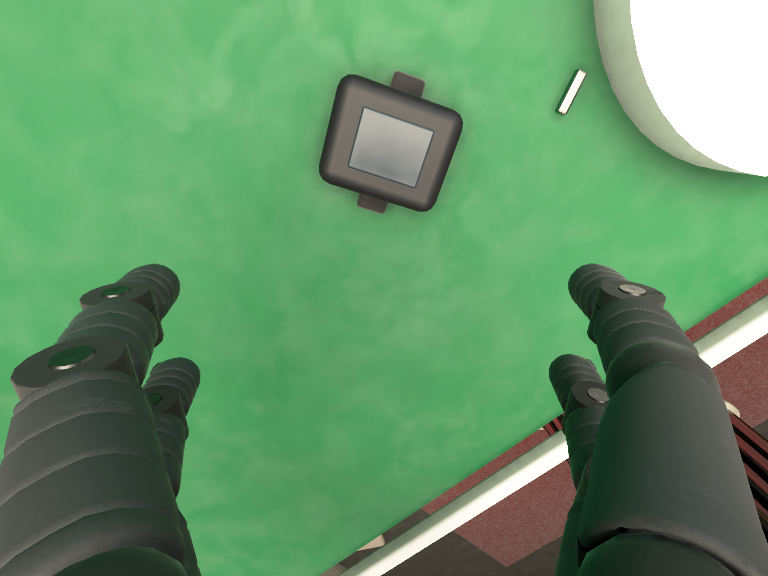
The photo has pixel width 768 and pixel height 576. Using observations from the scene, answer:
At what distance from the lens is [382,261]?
11.71 inches

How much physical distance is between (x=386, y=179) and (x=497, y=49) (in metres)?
0.109

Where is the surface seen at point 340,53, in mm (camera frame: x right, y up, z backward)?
(-28, 151, -239)

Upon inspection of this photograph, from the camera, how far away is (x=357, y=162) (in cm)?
24.3

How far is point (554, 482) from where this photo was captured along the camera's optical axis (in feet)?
4.833

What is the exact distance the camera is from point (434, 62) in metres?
0.243

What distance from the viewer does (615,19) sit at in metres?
0.219

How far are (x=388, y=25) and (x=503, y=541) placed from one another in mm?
1941

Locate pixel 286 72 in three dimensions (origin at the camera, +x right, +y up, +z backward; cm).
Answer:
(-6.4, 14.0, -24.2)

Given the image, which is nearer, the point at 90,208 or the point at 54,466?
the point at 54,466

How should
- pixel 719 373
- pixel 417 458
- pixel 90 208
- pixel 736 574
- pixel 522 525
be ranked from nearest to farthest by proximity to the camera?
pixel 736 574, pixel 90 208, pixel 417 458, pixel 719 373, pixel 522 525

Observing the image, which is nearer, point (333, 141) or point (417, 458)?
point (333, 141)

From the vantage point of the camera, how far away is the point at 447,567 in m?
1.689

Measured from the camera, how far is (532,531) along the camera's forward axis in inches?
62.68

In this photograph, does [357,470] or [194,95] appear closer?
[194,95]

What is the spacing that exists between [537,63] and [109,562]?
0.987 ft

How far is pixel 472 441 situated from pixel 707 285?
251 mm

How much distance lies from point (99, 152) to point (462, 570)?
2.078m

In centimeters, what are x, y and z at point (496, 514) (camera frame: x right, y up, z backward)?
(46.6, -93.8, -154.0)

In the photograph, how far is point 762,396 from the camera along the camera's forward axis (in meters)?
1.327

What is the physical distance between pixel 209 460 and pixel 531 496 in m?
1.518

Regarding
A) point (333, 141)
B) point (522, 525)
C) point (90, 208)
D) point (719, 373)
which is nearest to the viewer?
point (333, 141)

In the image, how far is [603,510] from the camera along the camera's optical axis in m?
0.047
